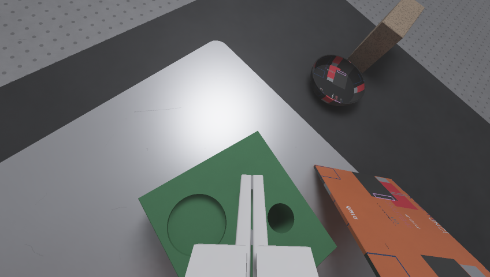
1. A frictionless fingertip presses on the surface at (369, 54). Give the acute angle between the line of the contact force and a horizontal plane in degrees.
0°
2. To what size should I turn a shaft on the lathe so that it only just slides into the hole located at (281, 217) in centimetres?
2.5 cm
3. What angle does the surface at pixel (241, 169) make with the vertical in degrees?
90°
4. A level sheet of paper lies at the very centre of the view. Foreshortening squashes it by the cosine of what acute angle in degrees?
23°
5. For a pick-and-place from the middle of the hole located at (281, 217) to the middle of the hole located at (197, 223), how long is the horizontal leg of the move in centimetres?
7.1 cm
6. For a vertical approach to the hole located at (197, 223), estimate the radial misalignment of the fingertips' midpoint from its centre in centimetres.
3.3 cm
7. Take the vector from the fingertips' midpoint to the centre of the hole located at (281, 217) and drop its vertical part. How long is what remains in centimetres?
4.9 cm
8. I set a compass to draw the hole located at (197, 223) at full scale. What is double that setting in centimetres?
4.7 cm
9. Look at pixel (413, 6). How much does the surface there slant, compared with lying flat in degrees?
0°
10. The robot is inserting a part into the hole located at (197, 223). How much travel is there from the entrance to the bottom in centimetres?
0.6 cm
